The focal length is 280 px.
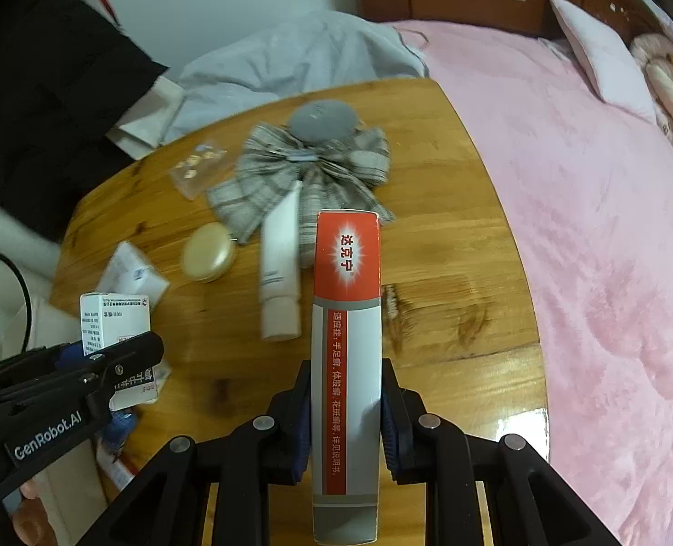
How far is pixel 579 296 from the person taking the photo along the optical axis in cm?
25.3

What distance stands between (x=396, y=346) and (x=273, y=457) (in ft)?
0.392

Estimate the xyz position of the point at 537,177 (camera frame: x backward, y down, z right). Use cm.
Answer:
(-31.2, -14.1, 27.9)

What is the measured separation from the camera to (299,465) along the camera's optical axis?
0.065m

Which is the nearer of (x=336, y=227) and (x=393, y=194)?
(x=336, y=227)

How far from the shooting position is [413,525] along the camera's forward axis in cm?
12.4

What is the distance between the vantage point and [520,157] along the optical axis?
1.076 feet

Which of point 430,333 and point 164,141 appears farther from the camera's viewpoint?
point 164,141

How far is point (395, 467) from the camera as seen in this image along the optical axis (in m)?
0.063

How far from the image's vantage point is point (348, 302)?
0.094m

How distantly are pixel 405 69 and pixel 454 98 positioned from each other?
10.8 centimetres

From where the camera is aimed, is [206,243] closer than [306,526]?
No

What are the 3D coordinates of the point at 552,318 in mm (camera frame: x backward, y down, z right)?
(-255, 48, 247)

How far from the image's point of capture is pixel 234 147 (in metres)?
0.282

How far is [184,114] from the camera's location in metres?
0.476

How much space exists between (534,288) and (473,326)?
0.177m

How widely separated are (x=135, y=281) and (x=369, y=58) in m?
0.514

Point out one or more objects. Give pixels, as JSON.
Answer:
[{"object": "pink bed", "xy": [595, 246]}, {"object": "white medicine box", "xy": [113, 329]}]
